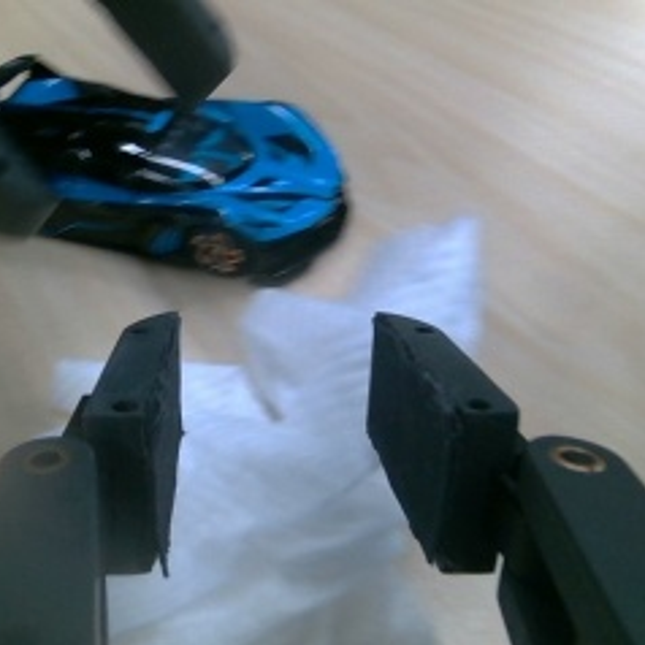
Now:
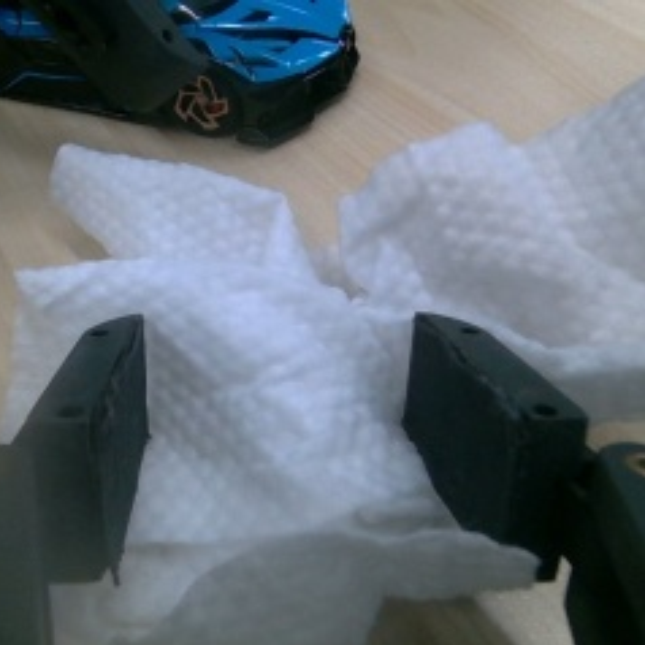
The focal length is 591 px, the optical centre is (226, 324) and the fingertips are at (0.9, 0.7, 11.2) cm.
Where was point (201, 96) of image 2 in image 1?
[221, 247]
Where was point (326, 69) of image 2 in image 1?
[321, 224]
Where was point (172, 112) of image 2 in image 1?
[195, 258]
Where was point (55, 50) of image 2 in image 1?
[99, 207]
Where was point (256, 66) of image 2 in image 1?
[264, 227]
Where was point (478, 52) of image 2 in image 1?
[451, 202]
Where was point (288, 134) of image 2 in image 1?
[290, 276]
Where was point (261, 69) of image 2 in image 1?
[269, 229]
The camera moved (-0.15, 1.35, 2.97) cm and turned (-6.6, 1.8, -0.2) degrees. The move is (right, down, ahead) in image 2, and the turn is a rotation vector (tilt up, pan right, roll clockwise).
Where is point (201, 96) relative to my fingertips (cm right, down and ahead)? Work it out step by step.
Same point in image 1: (221, 247)
Lens distortion: small
With the camera's turn undone = (221, 247) rotated by (6.6, -1.8, 0.2) degrees = (202, 176)
Shift in y = 176 − 96 = 80 px
Pixels from centre = 176 − 324 = -148 px
Depth = (focal length × move down − pixels from centre × move ahead) ÷ shift = (591 × 1.35 − (-148) × 2.97) ÷ 80 = (797.85 − (-439.56)) ÷ 80 = 1237.41 ÷ 80 = 15.5 cm
Right of the camera = (x − centre x) × depth ÷ focal length = (201 − 226) × 15.5 ÷ 591 = -0.7 cm
Down from the camera = (y − centre y) × depth ÷ focal length = (96 − 324) × 15.5 ÷ 591 = -6.0 cm
From the fingertips = (right, down, depth) − fingertips = (-0.7, -6.0, 15.5) − (0.9, 0.7, 11.2) = (-1.6, -6.7, 4.3) cm
Between the fingers? no
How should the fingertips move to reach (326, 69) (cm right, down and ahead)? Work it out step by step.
Same point in image 1: (321, 224)
Lens distortion: small
With the camera's turn undone = (321, 224) rotated by (6.6, -1.8, 0.2) degrees = (305, 153)
Shift in y = 153 − 69 = 84 px
Pixels from centre = 153 − 324 = -171 px
Depth = (focal length × move down − pixels from centre × move ahead) ÷ shift = (591 × 1.35 − (-171) × 2.97) ÷ 84 = (797.85 − (-507.87)) ÷ 84 = 1305.72 ÷ 84 = 15.5 cm
Right of the camera = (x − centre x) × depth ÷ focal length = (326 − 226) × 15.5 ÷ 591 = 2.6 cm
Down from the camera = (y − centre y) × depth ÷ focal length = (69 − 324) × 15.5 ÷ 591 = -6.7 cm
From the fingertips = (right, down, depth) − fingertips = (2.6, -6.7, 15.5) − (0.9, 0.7, 11.2) = (1.7, -7.4, 4.3) cm
Between the fingers? no
